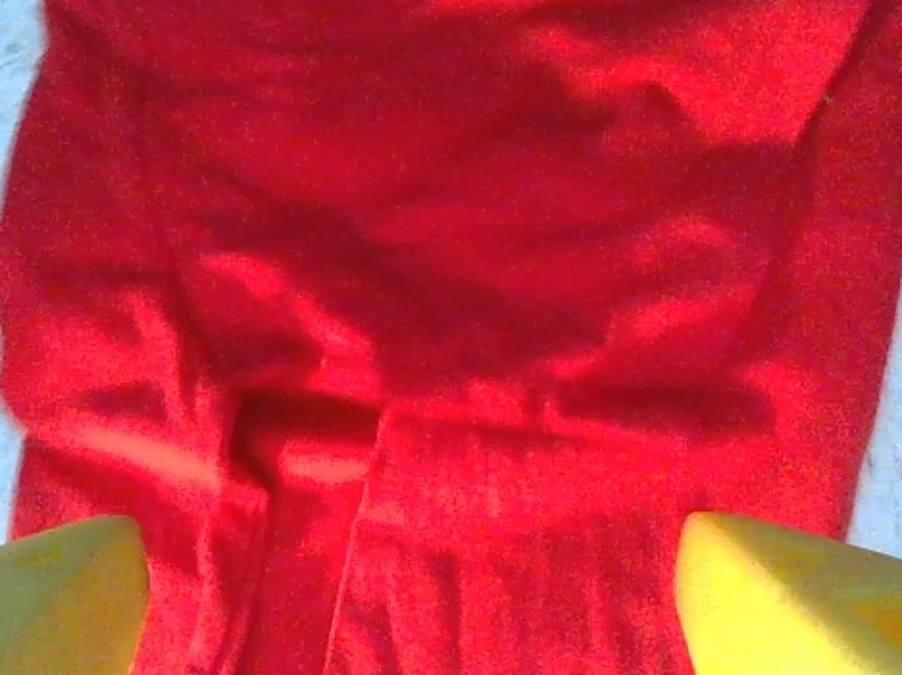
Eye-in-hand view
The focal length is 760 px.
Quick one: fingertip distance to the red cloth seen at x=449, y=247? Roughly is fine. Use a full sentence. The gap between the jaw tips and the red cloth is about 0.13 meters.
